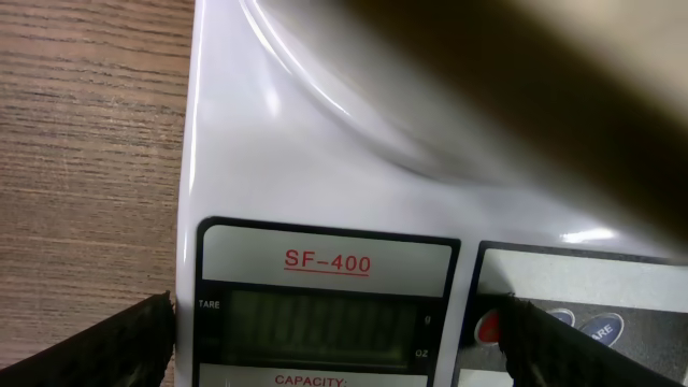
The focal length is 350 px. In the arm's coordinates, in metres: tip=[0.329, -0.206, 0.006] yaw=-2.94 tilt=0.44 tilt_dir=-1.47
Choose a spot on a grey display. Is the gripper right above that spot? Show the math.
Grey display: pixel (312, 323)
Where the gripper would land: (341, 317)
Error right in the image ≈ -0.007 m
Error up in the image ≈ -0.001 m
Image right, in the arm's axes = (cos(yaw), sin(yaw)) = (cos(-2.94), sin(-2.94)) = (-0.980, -0.200)
Image up, in the arm's axes = (-sin(yaw), cos(yaw)) = (0.200, -0.980)
Move = error right · image right + error up · image up = -0.007 · (-0.980, -0.200) + (-0.001) · (0.200, -0.980) = (0.007, 0.002) m
New position = tip + move = (0.329, -0.206) + (0.007, 0.002) = (0.336, -0.204) m
Distance to move = √(0.007² + 0.002²) = 0.007 m
Lined up (within 0.02 m)? 0.007 < 0.02, so yes
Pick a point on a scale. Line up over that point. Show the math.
Scale: pixel (321, 160)
Where the gripper would land: (341, 317)
Error right in the image ≈ -0.006 m
Error up in the image ≈ 0.042 m
Image right, in the arm's axes = (cos(yaw), sin(yaw)) = (cos(-2.94), sin(-2.94)) = (-0.980, -0.200)
Image up, in the arm's axes = (-sin(yaw), cos(yaw)) = (0.200, -0.980)
Move = error right · image right + error up · image up = -0.006 · (-0.980, -0.200) + 0.042 · (0.200, -0.980) = (0.014, -0.040) m
New position = tip + move = (0.329, -0.206) + (0.014, -0.040) = (0.343, -0.246) m
Distance to move = √(0.014² + (-0.040)²) = 0.042 m
Lined up before the move (within 0.02 m)? 0.042 ≥ 0.02, so no
